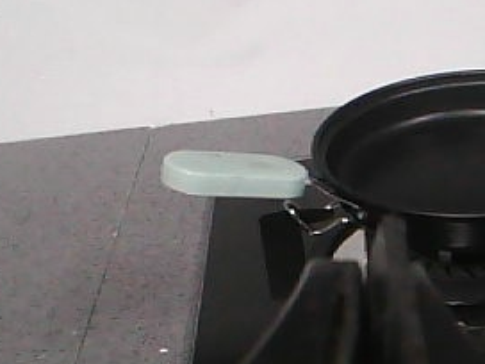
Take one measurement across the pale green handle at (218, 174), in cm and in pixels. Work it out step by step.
Real size ~ 6.3 cm
Opposite edges: (163, 171), (309, 179)
Apparent size = sqrt((309 - 163)**2 + (179 - 171)**2) = 146 px
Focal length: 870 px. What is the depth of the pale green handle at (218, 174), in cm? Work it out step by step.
Depth = focal length * real size / apparent size = 870 * 6.3 / 146 = 37.5 cm
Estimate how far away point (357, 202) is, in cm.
39.3
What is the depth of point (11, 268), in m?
0.533
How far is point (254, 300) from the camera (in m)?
0.479
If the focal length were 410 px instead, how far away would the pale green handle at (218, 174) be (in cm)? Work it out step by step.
Depth = focal length * real size / apparent size = 410 * 6.3 / 146 = 17.7 cm
